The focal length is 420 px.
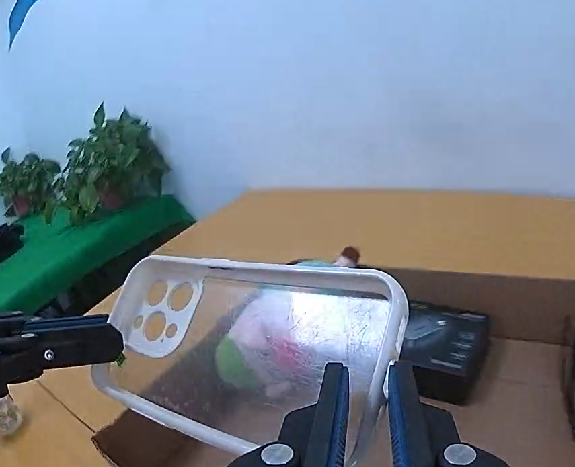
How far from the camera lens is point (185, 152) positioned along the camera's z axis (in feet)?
4.220

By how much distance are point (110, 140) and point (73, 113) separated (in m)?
0.545

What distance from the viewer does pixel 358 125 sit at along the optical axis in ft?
3.022

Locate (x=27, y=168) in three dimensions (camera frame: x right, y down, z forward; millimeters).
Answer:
(-1401, -362, 1884)

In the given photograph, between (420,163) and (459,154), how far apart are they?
0.093 m

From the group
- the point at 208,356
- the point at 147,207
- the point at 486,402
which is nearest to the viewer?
the point at 208,356

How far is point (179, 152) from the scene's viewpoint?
1.306 meters

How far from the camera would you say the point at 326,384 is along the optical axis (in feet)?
0.371

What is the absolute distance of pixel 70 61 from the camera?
1.460 m

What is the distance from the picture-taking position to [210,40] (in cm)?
104.0

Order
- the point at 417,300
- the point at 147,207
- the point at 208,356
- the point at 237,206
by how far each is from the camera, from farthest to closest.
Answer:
the point at 147,207 → the point at 237,206 → the point at 417,300 → the point at 208,356

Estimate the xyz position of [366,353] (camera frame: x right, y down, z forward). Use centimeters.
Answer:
(2.7, 4.2, 14.1)

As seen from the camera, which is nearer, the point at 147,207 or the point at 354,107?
the point at 354,107

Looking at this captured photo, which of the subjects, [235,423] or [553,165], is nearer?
[235,423]

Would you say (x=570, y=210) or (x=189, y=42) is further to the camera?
(x=189, y=42)

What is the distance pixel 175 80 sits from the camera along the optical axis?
3.859 feet

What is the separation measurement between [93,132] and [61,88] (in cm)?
53.9

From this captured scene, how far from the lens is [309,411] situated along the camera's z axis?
4.03 inches

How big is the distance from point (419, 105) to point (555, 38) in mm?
321

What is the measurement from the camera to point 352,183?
1004 mm

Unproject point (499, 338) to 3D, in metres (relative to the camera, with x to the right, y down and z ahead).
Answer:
(0.235, 0.117, 0.410)

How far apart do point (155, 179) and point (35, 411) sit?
93.2 cm

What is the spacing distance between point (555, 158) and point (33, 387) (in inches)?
41.16
